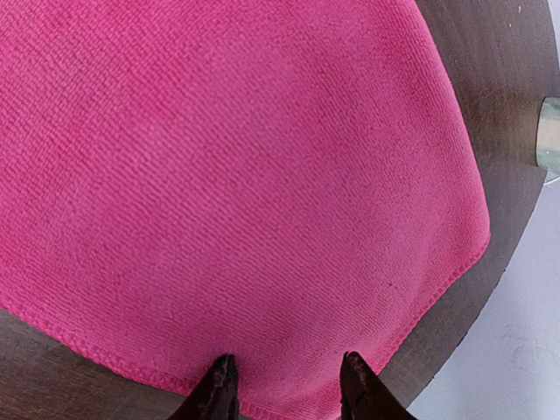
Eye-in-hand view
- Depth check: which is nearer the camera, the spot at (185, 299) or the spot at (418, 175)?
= spot at (185, 299)
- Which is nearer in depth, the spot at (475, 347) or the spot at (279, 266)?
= spot at (279, 266)
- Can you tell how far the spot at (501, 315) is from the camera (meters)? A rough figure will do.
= 0.26
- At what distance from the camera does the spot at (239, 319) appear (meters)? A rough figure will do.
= 0.09
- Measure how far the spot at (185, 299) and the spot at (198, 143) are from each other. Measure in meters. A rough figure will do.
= 0.04
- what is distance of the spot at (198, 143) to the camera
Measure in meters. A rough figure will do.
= 0.07
